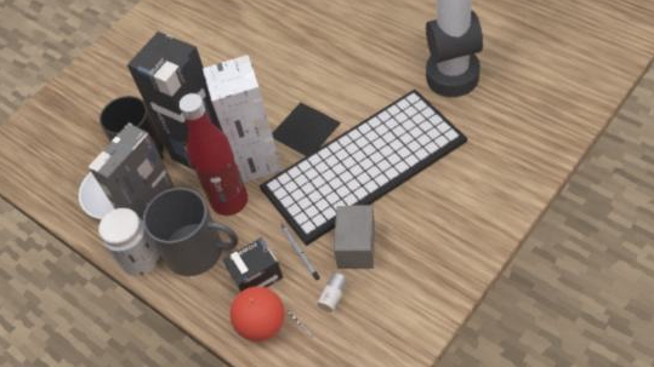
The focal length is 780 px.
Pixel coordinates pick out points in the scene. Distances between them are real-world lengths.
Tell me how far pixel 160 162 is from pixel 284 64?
1.080 ft

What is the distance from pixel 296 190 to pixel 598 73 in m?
0.52

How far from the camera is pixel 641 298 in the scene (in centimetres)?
198.1

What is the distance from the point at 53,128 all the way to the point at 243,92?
1.455 feet

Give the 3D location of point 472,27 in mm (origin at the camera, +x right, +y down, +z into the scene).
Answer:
(217, -233, 1179)

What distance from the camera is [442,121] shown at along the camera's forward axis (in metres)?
1.22

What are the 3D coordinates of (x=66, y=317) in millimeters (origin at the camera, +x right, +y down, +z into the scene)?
(-725, 374, 2133)

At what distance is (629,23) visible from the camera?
51.66 inches

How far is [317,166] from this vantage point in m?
1.20

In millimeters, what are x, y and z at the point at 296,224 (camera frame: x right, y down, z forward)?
(-45, 61, 1146)

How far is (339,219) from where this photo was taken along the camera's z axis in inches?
42.98

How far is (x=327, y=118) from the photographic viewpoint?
4.159 feet

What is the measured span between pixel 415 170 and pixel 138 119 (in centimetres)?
45.8

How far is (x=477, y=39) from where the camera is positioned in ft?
3.88

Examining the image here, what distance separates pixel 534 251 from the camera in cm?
209.0

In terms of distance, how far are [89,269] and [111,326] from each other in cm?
20.5

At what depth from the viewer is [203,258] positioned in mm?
1107
